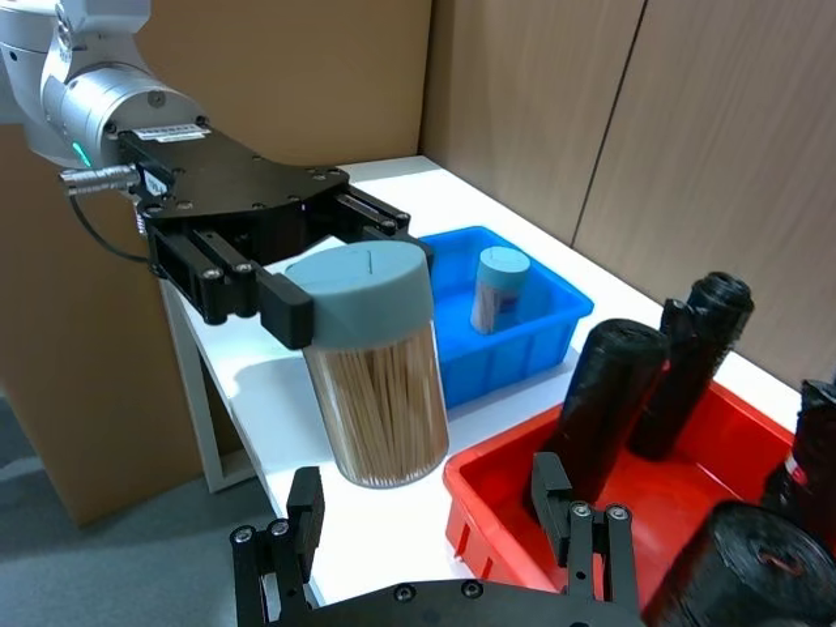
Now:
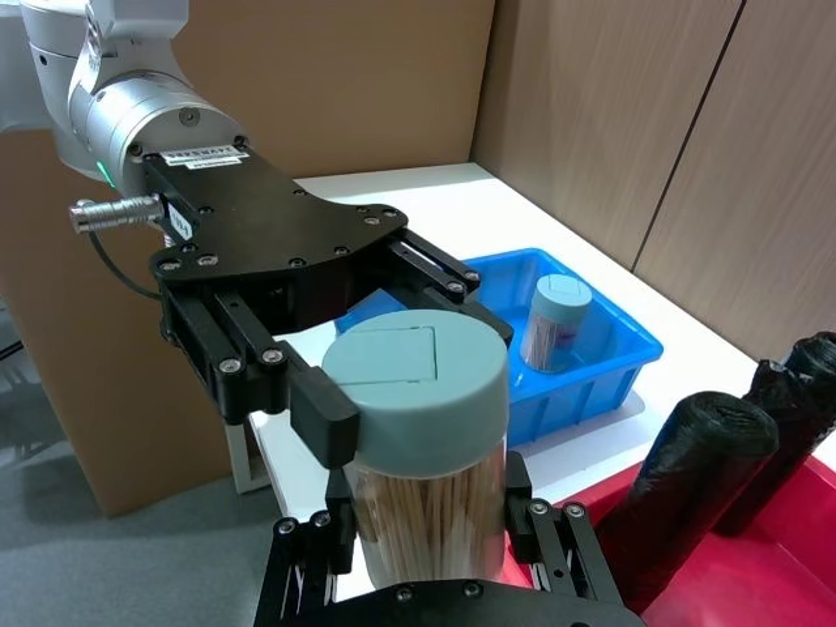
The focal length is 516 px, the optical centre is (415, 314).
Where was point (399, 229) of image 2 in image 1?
[342, 184]
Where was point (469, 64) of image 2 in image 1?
[411, 62]
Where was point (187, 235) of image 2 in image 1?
[163, 193]
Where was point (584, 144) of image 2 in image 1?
[521, 131]
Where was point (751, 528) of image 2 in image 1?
[674, 451]
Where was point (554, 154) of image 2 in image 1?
[495, 143]
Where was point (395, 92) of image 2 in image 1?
[342, 89]
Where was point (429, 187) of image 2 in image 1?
[380, 179]
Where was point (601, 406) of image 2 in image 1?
[544, 362]
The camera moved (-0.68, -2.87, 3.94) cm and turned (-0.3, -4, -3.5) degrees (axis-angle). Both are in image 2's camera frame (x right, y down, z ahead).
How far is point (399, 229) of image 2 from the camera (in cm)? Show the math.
Same point in image 1: (342, 184)
Lens distortion: small
Without the rotation = (342, 184) rotated by (0.3, 4, 3.5) degrees = (386, 179)
Shift in y = 179 - 229 = -50 px
Pixels from centre = 179 - 314 = -135 px
Depth = (focal length * move down - pixels from centre * move ahead) / shift = (516 * (-2.87) - (-135) * 3.94) / (-50) = (-1480.92 - (-531.9)) / (-50) = -949.02 / (-50) = 19.0 cm
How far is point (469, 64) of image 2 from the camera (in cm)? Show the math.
Same point in image 1: (411, 62)
Lens distortion: small
Without the rotation = (411, 62) rotated by (0.3, 4, 3.5) degrees = (463, 59)
Shift in x = 463 - 469 = -6 px, too small to triangulate
Depth by eye: about 80.8 cm
